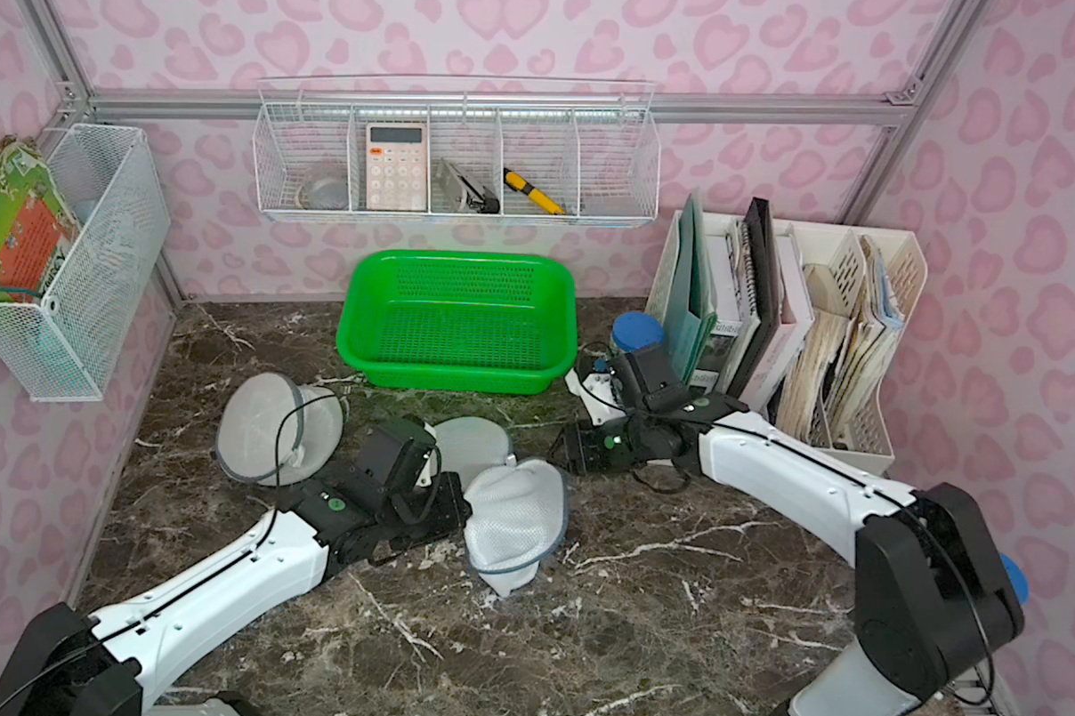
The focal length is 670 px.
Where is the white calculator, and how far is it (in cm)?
(395, 151), 96.0 cm
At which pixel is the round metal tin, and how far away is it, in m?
(324, 193), 0.947 m
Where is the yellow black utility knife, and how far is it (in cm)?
(509, 177), 100.6 cm
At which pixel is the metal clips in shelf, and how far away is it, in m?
(483, 199), 0.933 m
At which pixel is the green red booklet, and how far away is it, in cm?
(17, 221), 74.8 cm
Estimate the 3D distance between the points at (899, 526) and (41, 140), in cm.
103.2
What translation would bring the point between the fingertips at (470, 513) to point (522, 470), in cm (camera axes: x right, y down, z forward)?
7.4, -3.7, 9.5
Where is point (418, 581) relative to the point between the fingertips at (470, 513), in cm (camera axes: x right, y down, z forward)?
-6.8, 10.8, 7.1
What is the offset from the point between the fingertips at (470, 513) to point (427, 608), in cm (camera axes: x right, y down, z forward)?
-5.5, 13.7, 4.9
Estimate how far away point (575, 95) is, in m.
0.975
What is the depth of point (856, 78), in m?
0.961
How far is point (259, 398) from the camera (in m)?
0.969
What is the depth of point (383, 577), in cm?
90.3
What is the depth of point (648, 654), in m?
0.832
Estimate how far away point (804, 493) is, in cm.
53.7
